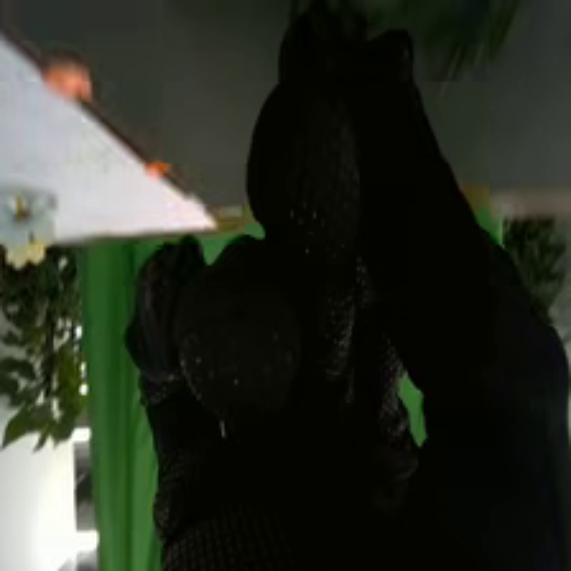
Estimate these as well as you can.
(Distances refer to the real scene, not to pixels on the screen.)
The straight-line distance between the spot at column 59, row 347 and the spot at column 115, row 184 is 298.1cm.
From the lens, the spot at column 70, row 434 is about 254.2cm away.
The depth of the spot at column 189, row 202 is 28.2cm.
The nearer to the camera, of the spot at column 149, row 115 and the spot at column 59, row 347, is the spot at column 149, row 115.
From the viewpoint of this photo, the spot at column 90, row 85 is 12.6cm away.
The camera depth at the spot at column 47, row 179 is 21.2cm.
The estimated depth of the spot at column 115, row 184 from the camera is 23.1cm.
